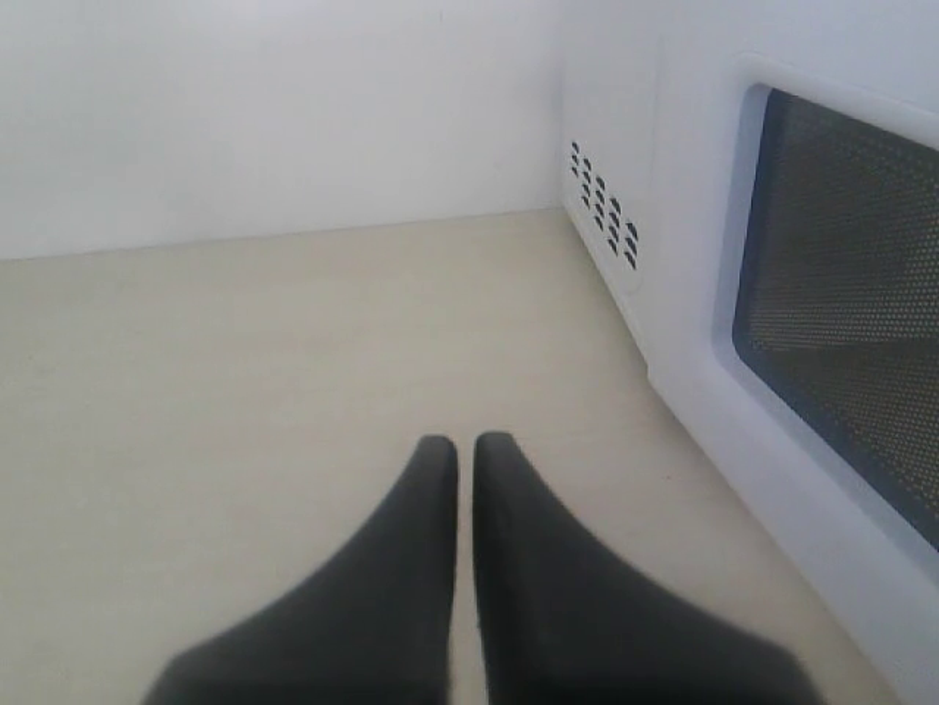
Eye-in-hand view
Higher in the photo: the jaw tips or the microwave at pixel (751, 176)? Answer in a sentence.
The microwave at pixel (751, 176) is higher in the photo.

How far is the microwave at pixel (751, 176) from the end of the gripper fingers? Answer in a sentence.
The microwave at pixel (751, 176) sits 9.5 in from the gripper's fingertips.

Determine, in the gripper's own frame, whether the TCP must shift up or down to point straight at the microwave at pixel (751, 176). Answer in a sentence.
To aim directly at the microwave at pixel (751, 176), the end effector must shift, in its own frame, up.

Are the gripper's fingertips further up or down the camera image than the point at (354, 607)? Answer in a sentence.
The gripper's fingertips are further up in the camera image.

